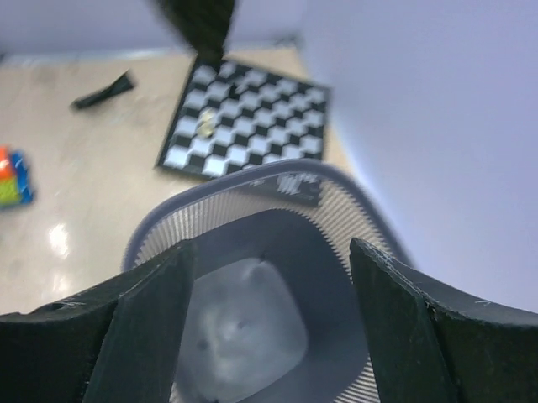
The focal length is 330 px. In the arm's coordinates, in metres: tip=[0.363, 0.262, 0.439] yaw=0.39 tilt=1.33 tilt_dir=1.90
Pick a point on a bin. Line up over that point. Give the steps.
Bin: pixel (252, 180)
Where the gripper would land: (207, 331)
Error right in the image ≈ 0.015 m
Error up in the image ≈ 0.116 m
Image right, in the arm's axes = (cos(yaw), sin(yaw)) = (cos(0.39), sin(0.39)) = (0.925, 0.380)
Image up, in the arm's axes = (-sin(yaw), cos(yaw)) = (-0.380, 0.925)
Move = error right × image right + error up × image up = 0.015 × (0.925, 0.380) + 0.116 × (-0.380, 0.925) = (-0.030, 0.113) m
Target = tip + move = (0.363, 0.262) + (-0.030, 0.113) = (0.333, 0.375) m
Distance to move = √((-0.030)² + 0.113²) = 0.117 m
Lined up before moving (within 0.02 m)? 0.117 ≥ 0.02, so no
